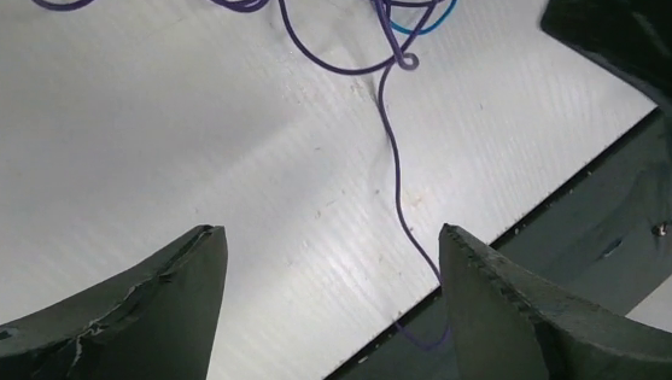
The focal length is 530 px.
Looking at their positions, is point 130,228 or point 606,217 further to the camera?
point 606,217

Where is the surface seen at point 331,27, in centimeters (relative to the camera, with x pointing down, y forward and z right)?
(-6.0, 18.8, -0.2)

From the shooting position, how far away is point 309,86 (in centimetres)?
19.3

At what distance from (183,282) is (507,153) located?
0.183 metres

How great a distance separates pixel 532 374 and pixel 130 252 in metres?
0.153

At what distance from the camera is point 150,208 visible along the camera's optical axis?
0.612 ft

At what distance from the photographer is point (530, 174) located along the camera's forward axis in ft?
0.855

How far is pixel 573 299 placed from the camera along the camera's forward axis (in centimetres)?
9.0

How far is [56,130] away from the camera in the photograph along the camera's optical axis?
164 mm

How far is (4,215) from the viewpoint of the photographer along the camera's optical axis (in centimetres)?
16.7

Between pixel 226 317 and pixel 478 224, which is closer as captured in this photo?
pixel 226 317

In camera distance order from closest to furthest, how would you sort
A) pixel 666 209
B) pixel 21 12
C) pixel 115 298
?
1. pixel 115 298
2. pixel 21 12
3. pixel 666 209

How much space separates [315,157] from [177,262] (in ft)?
0.341

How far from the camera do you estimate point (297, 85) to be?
192 millimetres

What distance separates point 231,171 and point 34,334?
0.413 feet

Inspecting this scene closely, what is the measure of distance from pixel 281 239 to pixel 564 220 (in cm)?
16.4

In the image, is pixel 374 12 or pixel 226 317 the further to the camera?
pixel 226 317

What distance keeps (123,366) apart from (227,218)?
0.401 ft

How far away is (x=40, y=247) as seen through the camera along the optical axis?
0.176 meters

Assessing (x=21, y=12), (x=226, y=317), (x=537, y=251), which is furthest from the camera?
(x=537, y=251)

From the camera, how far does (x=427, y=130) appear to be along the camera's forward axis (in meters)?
0.224

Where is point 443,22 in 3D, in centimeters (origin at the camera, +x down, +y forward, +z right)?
(-6.7, 20.6, 4.3)

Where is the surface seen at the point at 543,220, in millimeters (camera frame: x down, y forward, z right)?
(16, 279, 112)
